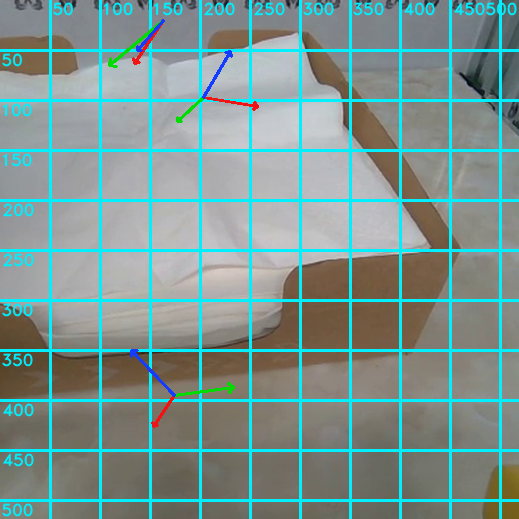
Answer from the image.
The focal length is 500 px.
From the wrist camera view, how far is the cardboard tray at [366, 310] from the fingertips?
Around 10.7 centimeters to the cardboard tray at [366, 310].
